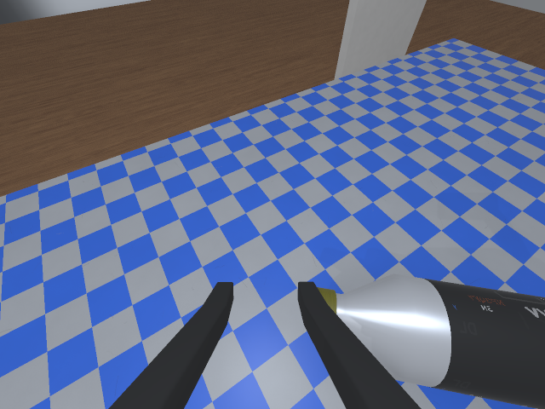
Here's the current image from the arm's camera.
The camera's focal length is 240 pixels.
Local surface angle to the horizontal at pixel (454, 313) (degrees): 5 degrees
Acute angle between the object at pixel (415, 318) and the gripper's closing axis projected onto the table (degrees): 10 degrees
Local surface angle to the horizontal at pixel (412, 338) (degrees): 38 degrees
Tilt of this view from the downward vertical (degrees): 37 degrees
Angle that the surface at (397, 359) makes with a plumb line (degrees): 29 degrees
